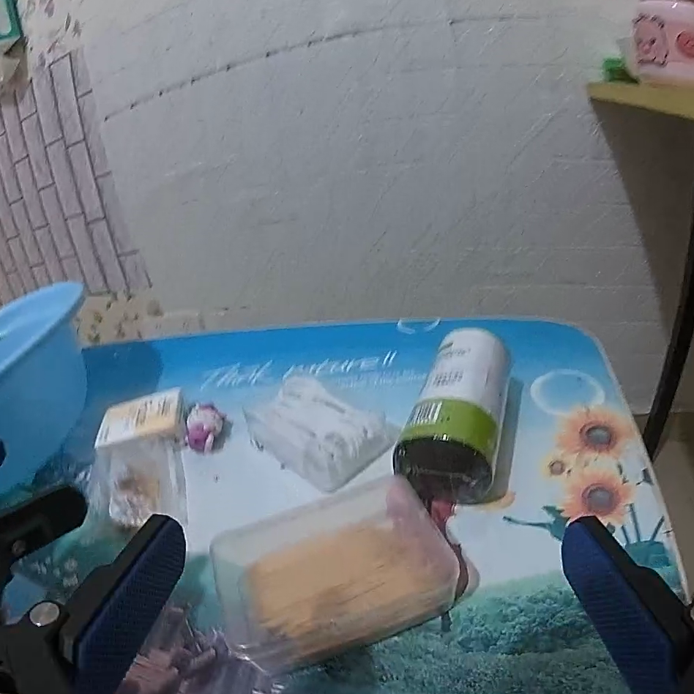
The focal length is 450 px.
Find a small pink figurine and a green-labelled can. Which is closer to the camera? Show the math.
Small pink figurine: pixel (203, 427), depth ≈ 26.9 cm
Green-labelled can: pixel (446, 450), depth ≈ 19.4 cm
Depths: 19.4 < 26.9
Answer: green-labelled can
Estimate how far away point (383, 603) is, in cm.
15.2
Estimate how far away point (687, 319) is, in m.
0.600
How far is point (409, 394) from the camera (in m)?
0.293
